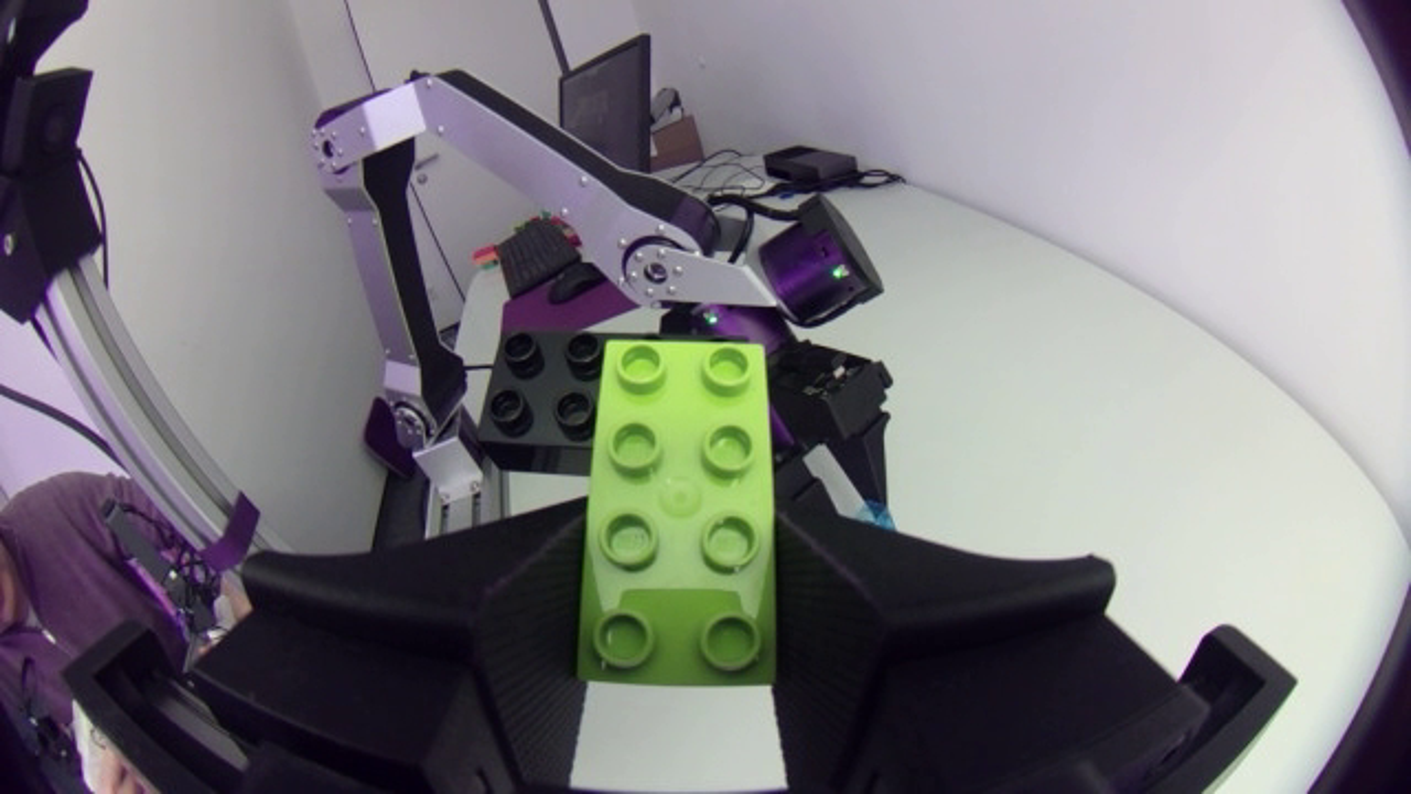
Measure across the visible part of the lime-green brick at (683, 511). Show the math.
Actual size ≈ 3.4 cm
Edge pixels: (587, 511), (772, 511)
Size in the image = 772 − 587 = 185 px
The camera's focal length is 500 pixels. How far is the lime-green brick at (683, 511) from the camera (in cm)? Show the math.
Distance from the camera = focal length × actual size ÷ size in the image = 500 × 3.4 ÷ 185 = 9.2 cm
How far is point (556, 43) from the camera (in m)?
2.10
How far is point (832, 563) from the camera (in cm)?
6.1
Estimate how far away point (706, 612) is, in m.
0.08
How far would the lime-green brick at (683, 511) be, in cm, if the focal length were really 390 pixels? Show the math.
Distance from the camera = focal length × actual size ÷ size in the image = 390 × 3.4 ÷ 185 = 7.2 cm
